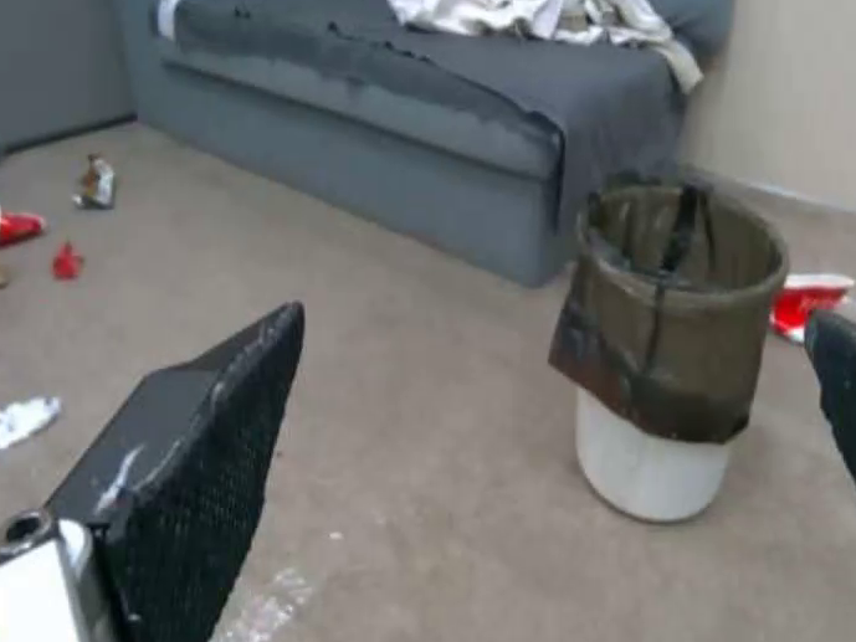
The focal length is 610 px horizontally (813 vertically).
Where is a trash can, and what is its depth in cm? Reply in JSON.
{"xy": [661, 329], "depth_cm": 62.0}
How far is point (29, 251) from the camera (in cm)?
115.8
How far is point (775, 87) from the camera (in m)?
1.478
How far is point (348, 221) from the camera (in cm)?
131.7
